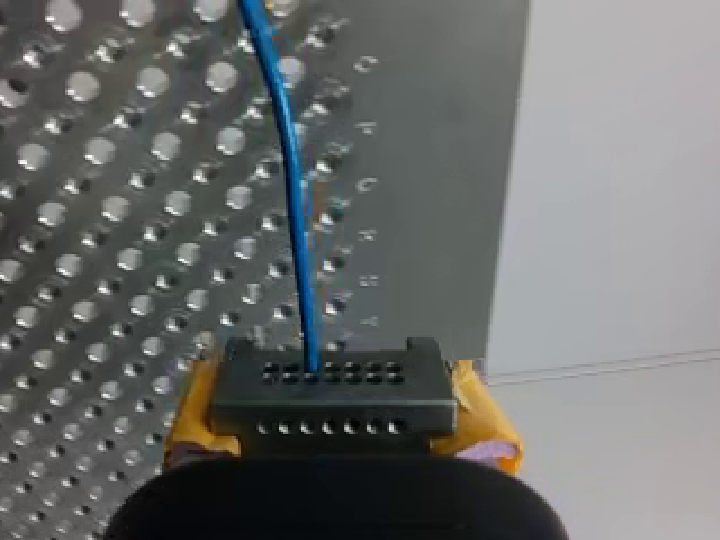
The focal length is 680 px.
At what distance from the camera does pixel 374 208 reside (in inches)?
9.20

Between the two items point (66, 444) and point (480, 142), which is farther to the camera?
point (66, 444)

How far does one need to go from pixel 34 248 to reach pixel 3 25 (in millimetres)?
72

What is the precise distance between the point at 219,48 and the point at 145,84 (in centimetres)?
2.4

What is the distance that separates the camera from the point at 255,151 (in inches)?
8.44

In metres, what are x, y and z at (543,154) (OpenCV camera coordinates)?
(0.064, -0.041, 0.245)

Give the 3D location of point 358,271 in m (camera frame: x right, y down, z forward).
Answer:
(0.000, 0.000, 0.248)

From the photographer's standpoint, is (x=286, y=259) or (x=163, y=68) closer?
(x=163, y=68)

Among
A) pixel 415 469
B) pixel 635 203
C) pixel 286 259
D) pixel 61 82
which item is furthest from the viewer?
pixel 635 203

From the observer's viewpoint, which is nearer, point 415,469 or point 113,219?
point 415,469

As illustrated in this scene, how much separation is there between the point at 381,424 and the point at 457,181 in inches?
5.35

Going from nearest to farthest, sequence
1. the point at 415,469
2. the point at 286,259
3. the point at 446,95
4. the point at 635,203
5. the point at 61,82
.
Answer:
the point at 415,469, the point at 61,82, the point at 446,95, the point at 286,259, the point at 635,203

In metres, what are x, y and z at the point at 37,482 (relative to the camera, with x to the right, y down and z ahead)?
(-0.139, 0.091, 0.283)

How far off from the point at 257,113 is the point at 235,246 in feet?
0.16

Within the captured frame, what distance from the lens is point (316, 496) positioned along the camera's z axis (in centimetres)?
7.7

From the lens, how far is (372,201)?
0.23 meters

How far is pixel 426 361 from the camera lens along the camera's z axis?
12.3 centimetres

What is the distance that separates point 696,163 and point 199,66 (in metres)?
0.18

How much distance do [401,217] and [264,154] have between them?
53 millimetres

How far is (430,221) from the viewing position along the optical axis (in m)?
0.24

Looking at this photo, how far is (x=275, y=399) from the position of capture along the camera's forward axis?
111 mm

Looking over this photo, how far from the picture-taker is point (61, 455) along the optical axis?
0.28m

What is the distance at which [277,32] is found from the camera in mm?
195
